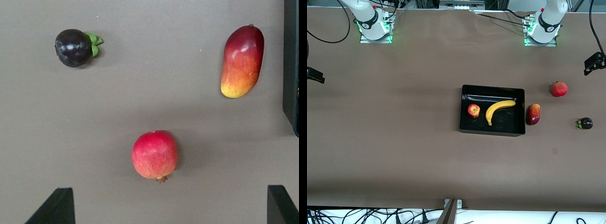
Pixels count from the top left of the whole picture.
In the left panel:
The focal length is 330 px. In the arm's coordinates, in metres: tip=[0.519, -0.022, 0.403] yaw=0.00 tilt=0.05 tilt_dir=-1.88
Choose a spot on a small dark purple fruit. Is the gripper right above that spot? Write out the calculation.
Small dark purple fruit: at (74, 48)
Where the gripper would land: (191, 72)
Gap right in the picture ≈ -0.183 m
Gap up in the picture ≈ 0.049 m
Picture right, in the arm's axes = (cos(yaw), sin(yaw)) = (cos(0.00), sin(0.00)) = (1.000, 0.000)
Picture up, in the arm's axes = (-sin(yaw), cos(yaw)) = (0.000, 1.000)
Move = gap right × picture right + gap up × picture up = -0.183 × (1.000, 0.000) + 0.049 × (0.000, 1.000) = (-0.183, 0.049) m
Target = tip + move = (0.519, -0.022) + (-0.183, 0.049) = (0.336, 0.027) m
Length of the move = √((-0.183)² + 0.049²) = 0.189 m
Lined up (within 0.02 m)? 0.189 ≥ 0.02, so no
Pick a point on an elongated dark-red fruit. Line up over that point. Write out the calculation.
Elongated dark-red fruit: at (242, 62)
Where the gripper would land: (191, 72)
Gap right in the picture ≈ 0.081 m
Gap up in the picture ≈ 0.023 m
Picture right, in the arm's axes = (cos(yaw), sin(yaw)) = (cos(0.00), sin(0.00)) = (1.000, 0.000)
Picture up, in the arm's axes = (-sin(yaw), cos(yaw)) = (0.000, 1.000)
Move = gap right × picture right + gap up × picture up = 0.081 × (1.000, 0.000) + 0.023 × (0.000, 1.000) = (0.081, 0.023) m
Target = tip + move = (0.519, -0.022) + (0.081, 0.023) = (0.600, 0.001) m
Length of the move = √(0.081² + 0.023²) = 0.084 m
Lined up before moving (within 0.02 m)? 0.084 ≥ 0.02, so no
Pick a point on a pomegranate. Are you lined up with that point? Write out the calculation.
Pomegranate: at (155, 155)
Where the gripper would land: (191, 72)
Gap right in the picture ≈ -0.060 m
Gap up in the picture ≈ -0.124 m
Picture right, in the arm's axes = (cos(yaw), sin(yaw)) = (cos(0.00), sin(0.00)) = (1.000, 0.000)
Picture up, in the arm's axes = (-sin(yaw), cos(yaw)) = (0.000, 1.000)
Move = gap right × picture right + gap up × picture up = -0.060 × (1.000, 0.000) + (-0.124) × (0.000, 1.000) = (-0.060, -0.124) m
Target = tip + move = (0.519, -0.022) + (-0.060, -0.124) = (0.459, -0.146) m
Length of the move = √((-0.060)² + (-0.124)²) = 0.138 m
Lined up (within 0.02 m)? 0.138 ≥ 0.02, so no
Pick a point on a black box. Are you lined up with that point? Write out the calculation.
Black box: at (290, 57)
Where the gripper would land: (191, 72)
Gap right in the picture ≈ 0.159 m
Gap up in the picture ≈ 0.028 m
Picture right, in the arm's axes = (cos(yaw), sin(yaw)) = (cos(0.00), sin(0.00)) = (1.000, 0.000)
Picture up, in the arm's axes = (-sin(yaw), cos(yaw)) = (0.000, 1.000)
Move = gap right × picture right + gap up × picture up = 0.159 × (1.000, 0.000) + 0.028 × (0.000, 1.000) = (0.159, 0.028) m
Target = tip + move = (0.519, -0.022) + (0.159, 0.028) = (0.678, 0.006) m
Length of the move = √(0.159² + 0.028²) = 0.161 m
Lined up (within 0.02 m)? 0.161 ≥ 0.02, so no
